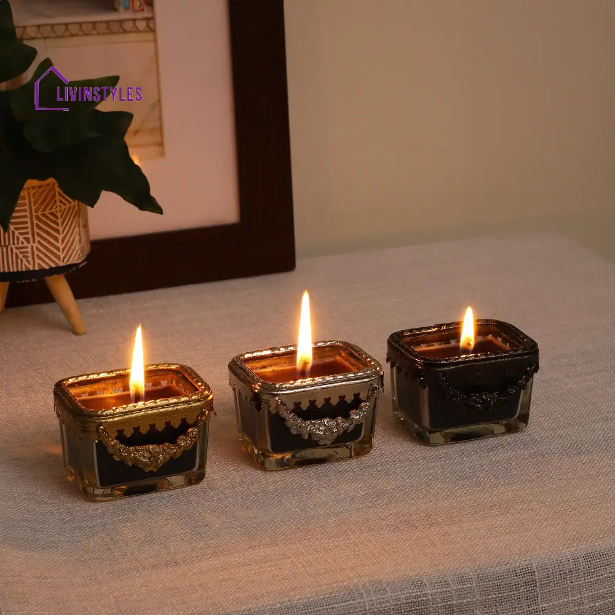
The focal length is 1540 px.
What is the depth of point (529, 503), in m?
0.734
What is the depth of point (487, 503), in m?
0.734
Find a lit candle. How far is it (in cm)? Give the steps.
Pixel: (133, 428)
Edge pixels: (62, 443), (213, 411)
Span in the image = √((213 - 62)² + (443 - 411)²) = 154 px
Real span ≈ 7.4 cm
Distance = focal length × real span / span in the image = 1540 × 7.4 / 154 = 74.0 cm
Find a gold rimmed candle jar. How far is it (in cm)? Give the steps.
Pixel: (305, 403)
Edge pixels: (237, 411), (380, 392)
Span in the image = √((380 - 237)² + (411 - 392)²) = 144 px
Real span ≈ 7.1 cm
Distance = focal length × real span / span in the image = 1540 × 7.1 / 144 = 75.9 cm
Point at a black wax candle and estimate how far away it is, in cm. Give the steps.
Pixel: (462, 380)
Edge pixels: (392, 384), (532, 377)
Span in the image = √((532 - 392)² + (384 - 377)²) = 140 px
Real span ≈ 7.1 cm
Distance = focal length × real span / span in the image = 1540 × 7.1 / 140 = 78.1 cm
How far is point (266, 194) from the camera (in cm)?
107.0
